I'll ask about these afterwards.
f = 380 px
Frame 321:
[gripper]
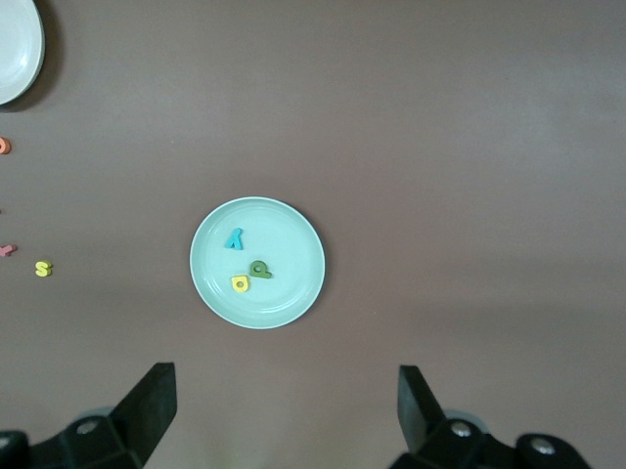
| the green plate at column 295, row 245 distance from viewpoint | 22 inches |
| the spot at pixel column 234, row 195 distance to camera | 22 inches |
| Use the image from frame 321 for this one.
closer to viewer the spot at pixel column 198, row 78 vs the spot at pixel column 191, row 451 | the spot at pixel column 198, row 78 |
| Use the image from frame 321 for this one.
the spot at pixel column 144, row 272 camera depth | 23 inches |
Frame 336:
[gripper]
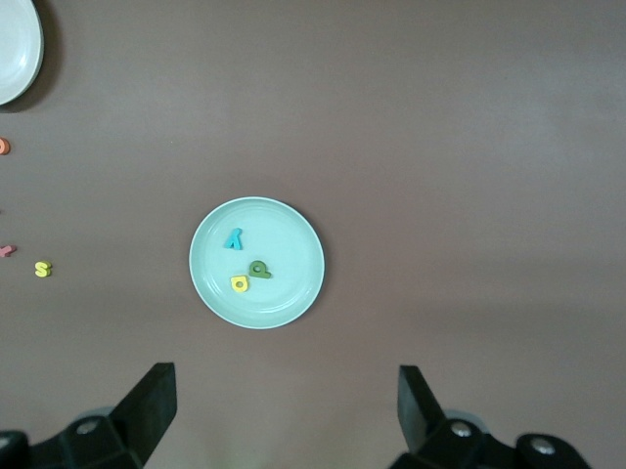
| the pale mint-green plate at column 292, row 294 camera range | 23 inches |
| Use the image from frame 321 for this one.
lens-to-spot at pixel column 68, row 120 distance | 22 inches |
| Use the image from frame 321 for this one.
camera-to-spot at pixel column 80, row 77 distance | 21 inches |
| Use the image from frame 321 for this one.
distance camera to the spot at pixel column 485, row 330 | 22 inches |
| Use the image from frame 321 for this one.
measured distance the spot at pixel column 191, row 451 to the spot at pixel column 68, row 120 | 23 inches |
